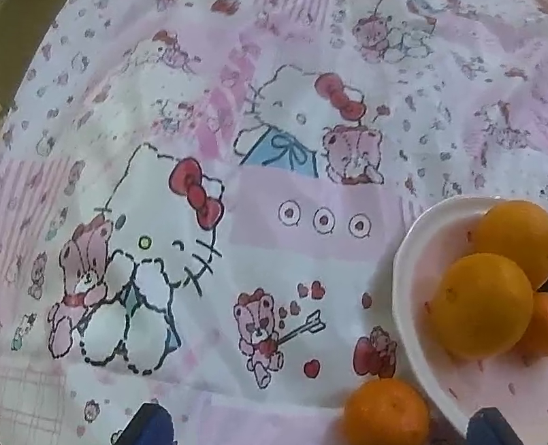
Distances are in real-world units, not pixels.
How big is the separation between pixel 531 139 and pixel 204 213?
31.4 centimetres

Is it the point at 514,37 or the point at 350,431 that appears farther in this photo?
the point at 514,37

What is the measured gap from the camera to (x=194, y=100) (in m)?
0.295

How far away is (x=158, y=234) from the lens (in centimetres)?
22.7

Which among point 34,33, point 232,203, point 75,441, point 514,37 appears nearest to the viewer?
point 75,441

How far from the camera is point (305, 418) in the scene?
0.198m

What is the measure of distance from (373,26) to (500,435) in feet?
1.426

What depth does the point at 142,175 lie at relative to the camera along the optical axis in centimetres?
24.4

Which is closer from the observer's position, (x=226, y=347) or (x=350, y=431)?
(x=350, y=431)

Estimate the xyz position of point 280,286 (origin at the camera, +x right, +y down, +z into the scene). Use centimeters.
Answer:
(0.3, 3.6, 23.4)

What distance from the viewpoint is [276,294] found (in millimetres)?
231

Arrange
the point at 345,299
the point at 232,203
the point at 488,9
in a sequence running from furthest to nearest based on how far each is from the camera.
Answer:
the point at 488,9 > the point at 232,203 > the point at 345,299

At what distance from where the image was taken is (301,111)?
1.042ft

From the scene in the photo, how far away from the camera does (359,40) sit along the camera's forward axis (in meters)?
0.412

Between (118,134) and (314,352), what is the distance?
19.2 centimetres

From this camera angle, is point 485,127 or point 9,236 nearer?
point 9,236

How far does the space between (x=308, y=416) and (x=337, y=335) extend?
47 millimetres

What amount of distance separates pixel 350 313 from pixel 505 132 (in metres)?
0.247

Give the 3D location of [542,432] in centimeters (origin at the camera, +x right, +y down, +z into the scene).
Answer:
(16.2, 12.1, 19.1)

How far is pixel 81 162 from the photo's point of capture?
0.879 feet

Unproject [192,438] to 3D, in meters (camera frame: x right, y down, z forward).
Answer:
(-0.041, 0.100, 0.177)

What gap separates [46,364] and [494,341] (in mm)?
238

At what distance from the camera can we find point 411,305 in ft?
0.747
